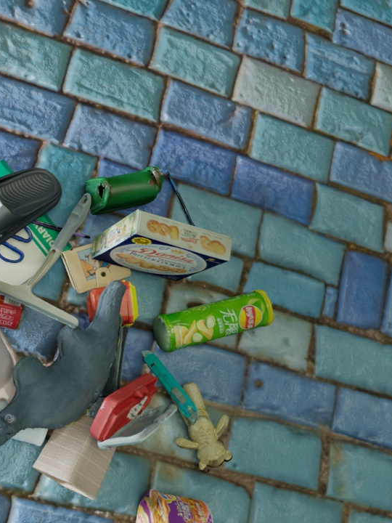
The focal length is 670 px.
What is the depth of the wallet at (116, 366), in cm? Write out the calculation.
Edge pixels: (127, 326), (106, 396)
Physical size ~ 12.6 cm
Apparent size = sqrt((127 - 106)**2 + (396 - 326)**2) = 73 px
Distance from the camera = focal length * physical size / apparent size = 670 * 12.6 / 73 = 115.6 cm
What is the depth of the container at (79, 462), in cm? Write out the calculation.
Edge pixels: (92, 417), (56, 482)
Physical size ~ 12.1 cm
Apparent size = sqrt((92 - 56)**2 + (482 - 417)**2) = 74 px
Distance from the camera = focal length * physical size / apparent size = 670 * 12.1 / 74 = 109.6 cm
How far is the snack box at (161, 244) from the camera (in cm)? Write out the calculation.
Edge pixels: (103, 231), (223, 263)
Physical size ~ 21.5 cm
Apparent size = sqrt((223 - 103)**2 + (263 - 231)**2) = 124 px
Distance from the camera = focal length * physical size / apparent size = 670 * 21.5 / 124 = 116.2 cm
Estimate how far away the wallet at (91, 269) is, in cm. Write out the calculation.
Edge pixels: (73, 287), (129, 269)
Physical size ~ 10.9 cm
Apparent size = sqrt((129 - 73)**2 + (287 - 269)**2) = 59 px
Distance from the camera = focal length * physical size / apparent size = 670 * 10.9 / 59 = 123.8 cm
